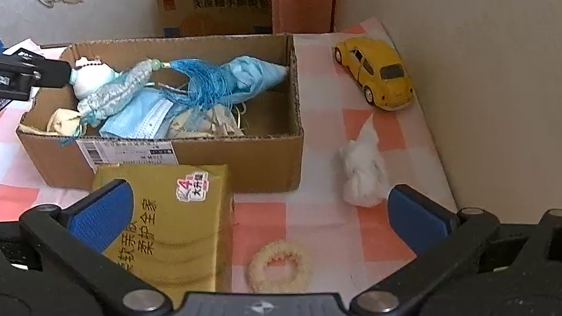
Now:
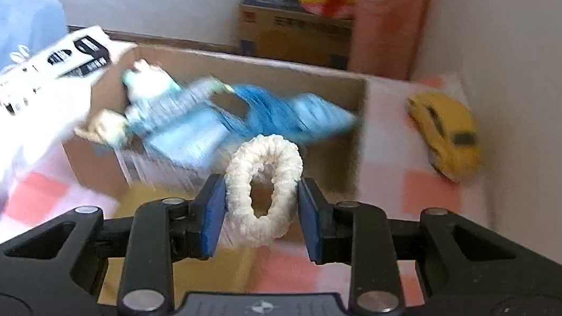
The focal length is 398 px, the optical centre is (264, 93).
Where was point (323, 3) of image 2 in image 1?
out of view
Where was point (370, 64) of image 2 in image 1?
[292, 28]
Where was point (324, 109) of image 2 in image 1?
[258, 66]
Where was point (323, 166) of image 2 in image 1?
[269, 117]
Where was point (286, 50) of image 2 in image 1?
[210, 31]
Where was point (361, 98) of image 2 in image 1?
[289, 51]
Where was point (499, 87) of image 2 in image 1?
[416, 21]
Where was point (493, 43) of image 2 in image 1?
out of view
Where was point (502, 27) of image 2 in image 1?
out of view
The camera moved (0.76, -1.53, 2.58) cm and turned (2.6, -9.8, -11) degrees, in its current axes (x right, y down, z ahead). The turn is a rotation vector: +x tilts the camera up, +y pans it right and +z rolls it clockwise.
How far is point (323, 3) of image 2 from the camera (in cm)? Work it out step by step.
Match in image 1: out of view, so can't triangulate
Estimated depth ≈ 105.8 cm
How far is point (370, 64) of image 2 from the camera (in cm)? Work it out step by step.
Match in image 1: (292, 28)
Lens distortion: small
Without the rotation = (292, 28) rotated by (-2.6, 9.8, 11) degrees = (372, 58)
Parallax in y = 58 − 64 = -6 px, too small to triangulate
Estimated depth ≈ 87.3 cm
